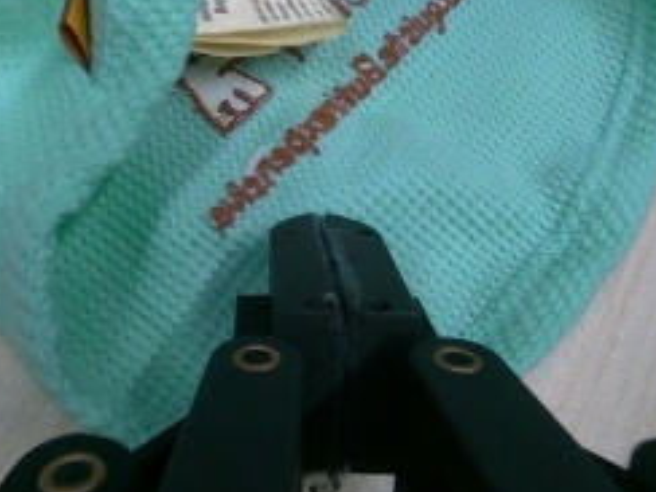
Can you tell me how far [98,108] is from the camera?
0.281 ft

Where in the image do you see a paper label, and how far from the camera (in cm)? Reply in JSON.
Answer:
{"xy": [264, 14], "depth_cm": 11.3}

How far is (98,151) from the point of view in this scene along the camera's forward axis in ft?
0.279

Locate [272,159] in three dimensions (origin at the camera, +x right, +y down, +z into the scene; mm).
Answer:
(-10, -15, 104)

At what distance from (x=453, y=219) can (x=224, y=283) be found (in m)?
0.051

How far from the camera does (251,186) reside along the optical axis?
0.099m

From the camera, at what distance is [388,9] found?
0.439 ft

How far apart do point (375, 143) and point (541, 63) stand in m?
0.051

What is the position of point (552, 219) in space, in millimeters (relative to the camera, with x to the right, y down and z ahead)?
(46, -6, 127)

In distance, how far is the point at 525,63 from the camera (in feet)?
0.453

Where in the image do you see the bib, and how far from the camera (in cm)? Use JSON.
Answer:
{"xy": [450, 108], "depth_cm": 13.0}

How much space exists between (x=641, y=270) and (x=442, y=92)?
57 millimetres

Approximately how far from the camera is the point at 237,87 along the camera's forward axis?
120 millimetres

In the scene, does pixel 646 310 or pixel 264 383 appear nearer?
pixel 264 383

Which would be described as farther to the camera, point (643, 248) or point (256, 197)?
point (643, 248)

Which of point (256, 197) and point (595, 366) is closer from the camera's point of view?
point (256, 197)

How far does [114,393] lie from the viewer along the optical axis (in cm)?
8.6

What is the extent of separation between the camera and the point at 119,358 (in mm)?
88

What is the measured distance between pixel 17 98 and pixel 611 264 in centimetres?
12.0
